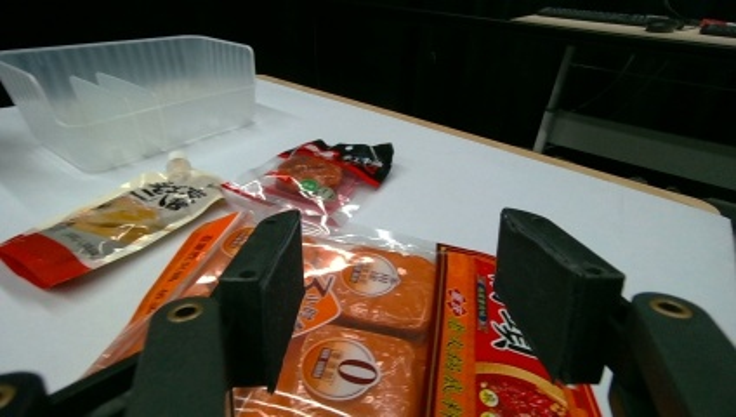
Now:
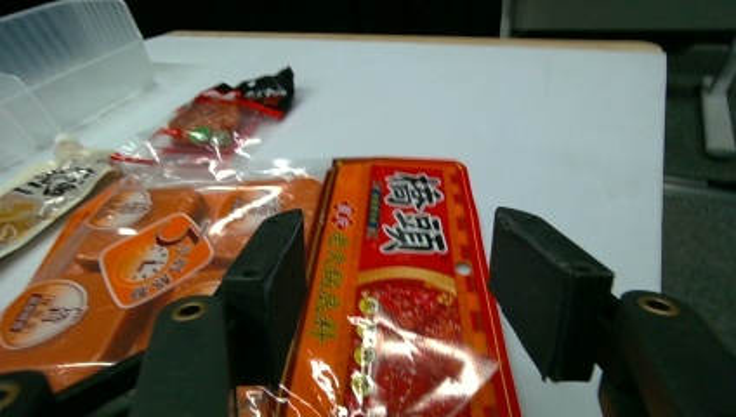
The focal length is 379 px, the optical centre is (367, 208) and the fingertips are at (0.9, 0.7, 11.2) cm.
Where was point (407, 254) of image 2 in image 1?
[516, 355]
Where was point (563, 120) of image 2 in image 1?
[641, 259]
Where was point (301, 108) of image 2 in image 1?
[394, 183]
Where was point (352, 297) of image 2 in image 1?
[473, 386]
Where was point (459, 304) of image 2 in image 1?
[571, 416]
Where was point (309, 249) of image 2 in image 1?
[433, 330]
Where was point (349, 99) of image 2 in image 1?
[440, 187]
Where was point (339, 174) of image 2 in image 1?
[449, 261]
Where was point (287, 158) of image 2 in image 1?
[389, 231]
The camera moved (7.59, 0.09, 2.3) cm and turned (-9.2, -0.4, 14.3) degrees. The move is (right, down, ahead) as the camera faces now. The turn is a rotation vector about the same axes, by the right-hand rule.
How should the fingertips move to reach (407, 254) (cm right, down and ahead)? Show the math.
Match in image 1: (516, 355)
Lens distortion: small
Without the rotation = (516, 355) rotated by (9.2, 0.4, -14.3) degrees = (536, 250)
Shift in x = 536 - 407 = 129 px
Pixels from centre = 536 - 367 = 169 px
Depth = (focal length · move right - pixels from centre · move ahead) / shift = (379 · 7.59 - 169 · 2.3) / 129 = (2876.61 - 388.7) / 129 = 2487.91 / 129 = 19.3 cm
Right of the camera = (x - centre x) · depth / focal length = (407 - 367) · 19.3 / 379 = 2.0 cm
Down from the camera = (y - centre y) · depth / focal length = (254 - 208) · 19.3 / 379 = 2.3 cm
From the fingertips = (right, down, depth) - fingertips = (2.0, 2.3, 19.3) - (0.9, 0.7, 11.2) = (1.1, 1.6, 8.1) cm
If I closed now, would that point be between the fingertips? no
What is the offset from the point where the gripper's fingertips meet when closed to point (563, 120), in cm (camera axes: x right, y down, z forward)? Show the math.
Match in image 1: (641, 259)
Lens distortion: small
Without the rotation = (641, 259) rotated by (9.2, 0.4, -14.3) degrees = (643, 128)
Shift in x = 643 - 563 = 80 px
Pixels from centre = 643 - 367 = 276 px
Depth = (focal length · move right - pixels from centre · move ahead) / shift = (379 · 7.59 - 276 · 2.3) / 80 = (2876.61 - 634.8) / 80 = 2241.81 / 80 = 28.0 cm
Right of the camera = (x - centre x) · depth / focal length = (563 - 367) · 28.0 / 379 = 14.5 cm
Down from the camera = (y - centre y) · depth / focal length = (120 - 208) · 28.0 / 379 = -6.5 cm
From the fingertips = (right, down, depth) - fingertips = (14.5, -6.5, 28.0) - (0.9, 0.7, 11.2) = (13.6, -7.2, 16.8) cm
If I closed now, would that point be between the fingertips? no
